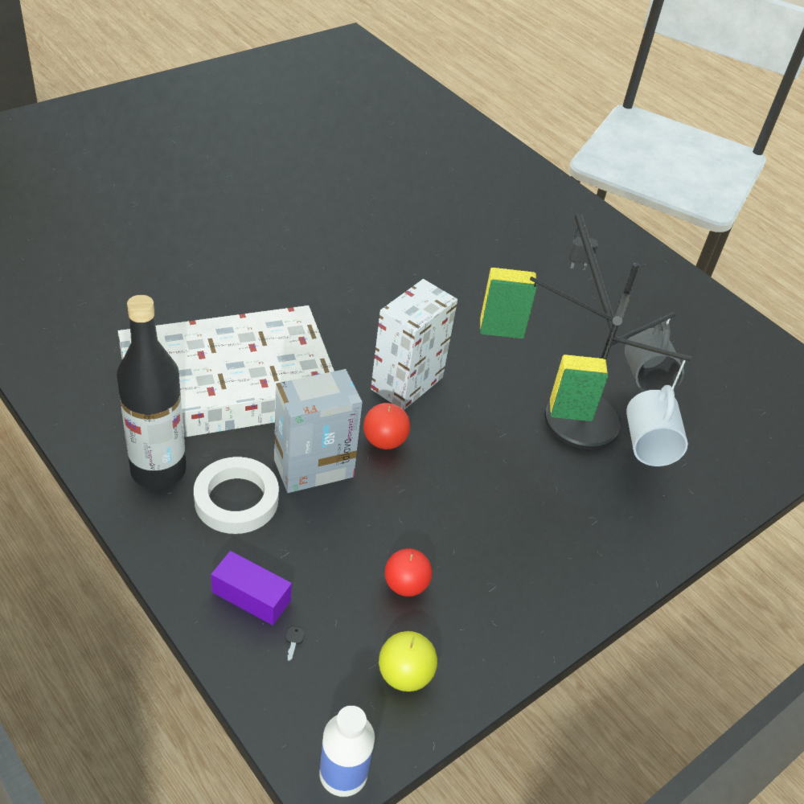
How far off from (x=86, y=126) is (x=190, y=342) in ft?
2.336

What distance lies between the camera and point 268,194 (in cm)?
185.7

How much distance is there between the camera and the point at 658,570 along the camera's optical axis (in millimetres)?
1355

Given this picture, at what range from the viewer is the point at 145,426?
4.162 feet

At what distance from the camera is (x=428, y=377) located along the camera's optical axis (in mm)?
1523

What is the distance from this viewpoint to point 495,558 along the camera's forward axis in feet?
4.398

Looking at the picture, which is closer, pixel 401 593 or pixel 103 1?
pixel 401 593

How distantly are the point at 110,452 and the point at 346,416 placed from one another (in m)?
0.350

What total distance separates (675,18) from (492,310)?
161.4 centimetres

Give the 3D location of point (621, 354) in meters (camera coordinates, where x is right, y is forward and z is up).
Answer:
(0.364, 1.652, 0.078)

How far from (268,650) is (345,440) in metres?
0.295

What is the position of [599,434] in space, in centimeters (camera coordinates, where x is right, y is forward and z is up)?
(29.7, 150.1, -4.9)

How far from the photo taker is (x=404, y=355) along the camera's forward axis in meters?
1.439

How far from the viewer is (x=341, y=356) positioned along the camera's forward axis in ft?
5.179

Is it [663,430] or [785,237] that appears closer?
[663,430]

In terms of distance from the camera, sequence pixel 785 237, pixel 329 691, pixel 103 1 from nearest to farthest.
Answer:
1. pixel 329 691
2. pixel 785 237
3. pixel 103 1

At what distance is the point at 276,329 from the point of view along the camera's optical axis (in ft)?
5.013
